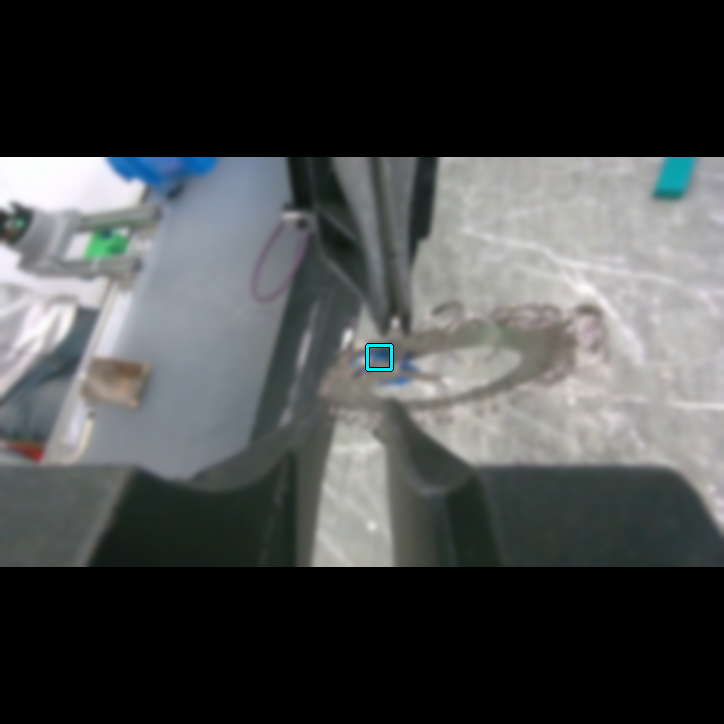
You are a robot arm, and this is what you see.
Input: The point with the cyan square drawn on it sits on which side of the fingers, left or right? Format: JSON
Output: {"value": "right"}
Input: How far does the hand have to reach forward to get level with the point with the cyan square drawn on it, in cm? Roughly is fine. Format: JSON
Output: {"value_cm": 2}
